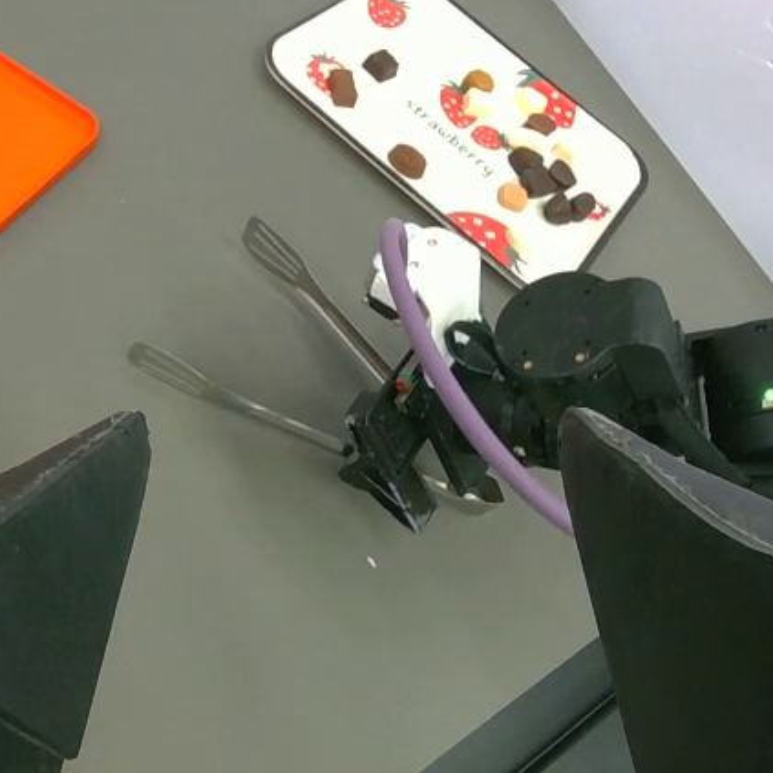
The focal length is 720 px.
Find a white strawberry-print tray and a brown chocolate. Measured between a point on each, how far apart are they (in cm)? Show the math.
White strawberry-print tray: at (437, 106), depth ≈ 69.6 cm
Brown chocolate: at (344, 95), depth ≈ 65.8 cm
Difference across the image ≈ 9.1 cm
Depth difference = 69.6 − 65.8 = 3.8 cm
Distance = √(difference across the image² + depth difference²) = √(9.1² + 3.8²) = 9.9 cm
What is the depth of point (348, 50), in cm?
69.0
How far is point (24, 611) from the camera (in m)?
0.095
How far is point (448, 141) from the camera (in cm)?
67.8
